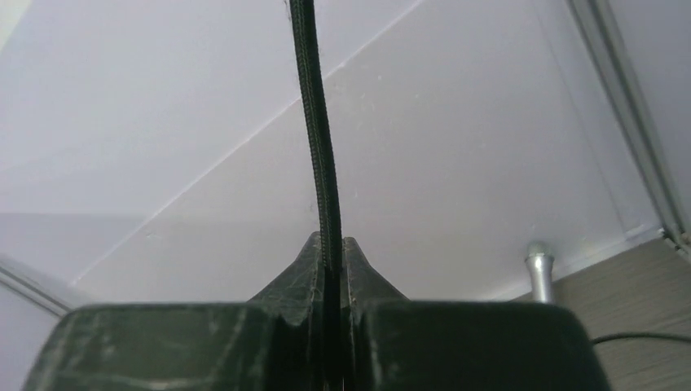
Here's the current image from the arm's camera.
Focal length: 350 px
### Distance of the surface at (580, 75) from the lens (millimetres)? Roughly is fine.
509 millimetres.

### Tell which is farther away: the surface at (63, 287) or the surface at (483, 283).
The surface at (63, 287).

### Camera distance of the surface at (59, 254) (millimetres)? Roughly is fine.
791 millimetres.

### Camera distance of the surface at (80, 248) (millimetres)? Roughly is fine.
777 millimetres.

### please estimate depth for the surface at (209, 230)
[millimetres] Roughly is fine.
720 millimetres.

### Quick one: depth of the surface at (677, 183) (millimetres)? Roughly is fine.
524 millimetres.

